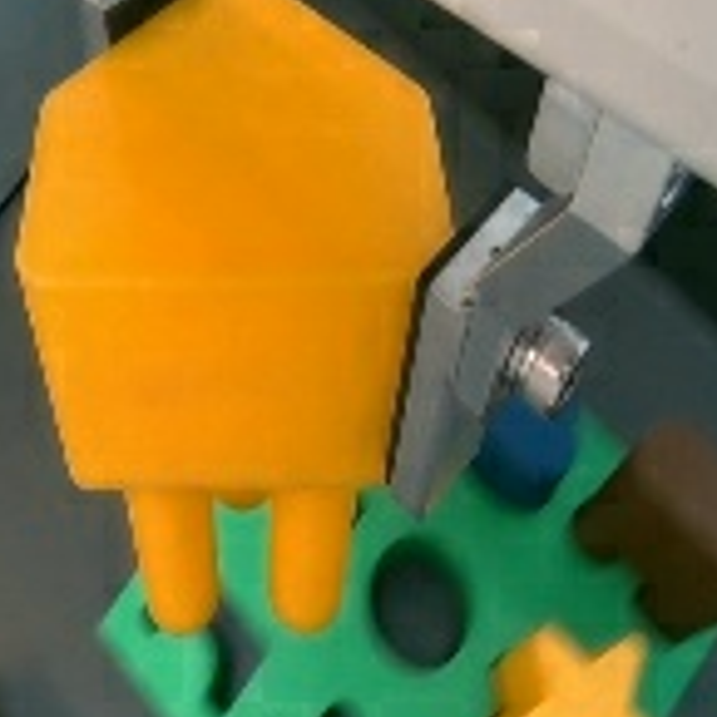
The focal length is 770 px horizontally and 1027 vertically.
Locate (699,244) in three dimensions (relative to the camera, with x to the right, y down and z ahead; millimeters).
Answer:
(182, -45, 453)

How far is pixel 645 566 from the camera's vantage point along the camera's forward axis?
345 mm

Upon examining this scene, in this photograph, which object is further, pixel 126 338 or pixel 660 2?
pixel 126 338

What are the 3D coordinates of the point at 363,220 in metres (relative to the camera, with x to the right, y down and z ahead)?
(0.000, -0.015, 0.116)

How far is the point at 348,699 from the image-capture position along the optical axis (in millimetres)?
375

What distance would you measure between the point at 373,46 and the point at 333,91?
0.427 metres

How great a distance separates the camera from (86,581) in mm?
442

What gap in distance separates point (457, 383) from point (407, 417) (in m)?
0.014

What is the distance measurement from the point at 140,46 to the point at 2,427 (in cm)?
39.2

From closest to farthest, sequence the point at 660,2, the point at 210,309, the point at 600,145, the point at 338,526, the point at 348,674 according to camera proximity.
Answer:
the point at 660,2 < the point at 600,145 < the point at 210,309 < the point at 338,526 < the point at 348,674

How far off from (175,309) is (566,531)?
1.050 ft

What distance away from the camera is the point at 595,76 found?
2.99 inches

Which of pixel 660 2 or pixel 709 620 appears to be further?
pixel 709 620

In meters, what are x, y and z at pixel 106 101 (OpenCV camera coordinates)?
(-0.041, -0.032, 0.126)

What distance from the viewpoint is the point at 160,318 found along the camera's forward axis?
0.114 metres

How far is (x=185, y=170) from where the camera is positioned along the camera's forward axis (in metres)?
0.117

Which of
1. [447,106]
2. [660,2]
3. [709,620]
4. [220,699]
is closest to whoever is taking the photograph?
[660,2]

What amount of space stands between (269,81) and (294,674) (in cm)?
29.1

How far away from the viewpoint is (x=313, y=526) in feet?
0.517

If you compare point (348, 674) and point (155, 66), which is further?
point (348, 674)

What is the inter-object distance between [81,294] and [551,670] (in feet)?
0.733

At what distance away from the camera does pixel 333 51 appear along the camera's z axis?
0.138 meters

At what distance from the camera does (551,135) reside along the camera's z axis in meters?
0.100
